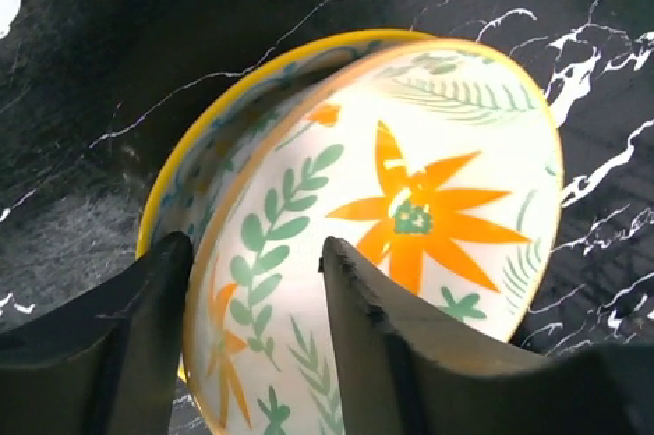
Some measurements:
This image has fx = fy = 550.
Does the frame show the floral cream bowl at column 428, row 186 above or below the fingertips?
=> Above
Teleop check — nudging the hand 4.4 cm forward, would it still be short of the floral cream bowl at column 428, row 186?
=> No
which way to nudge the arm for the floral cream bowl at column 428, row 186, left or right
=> Right
